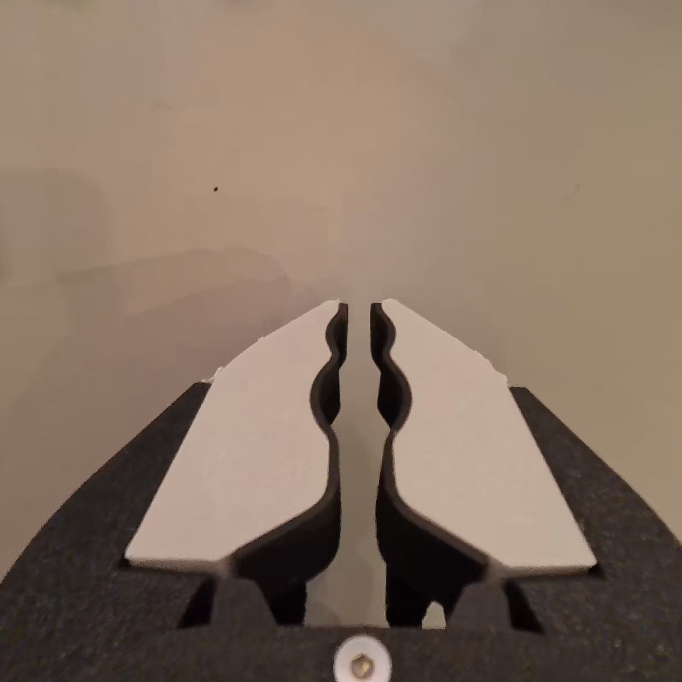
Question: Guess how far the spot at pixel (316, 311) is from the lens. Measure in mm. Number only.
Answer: 118

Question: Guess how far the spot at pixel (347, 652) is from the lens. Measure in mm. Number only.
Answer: 51

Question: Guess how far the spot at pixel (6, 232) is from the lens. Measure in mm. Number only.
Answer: 188

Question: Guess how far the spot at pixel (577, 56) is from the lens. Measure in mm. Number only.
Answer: 235

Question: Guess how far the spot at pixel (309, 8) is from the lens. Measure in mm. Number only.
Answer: 231

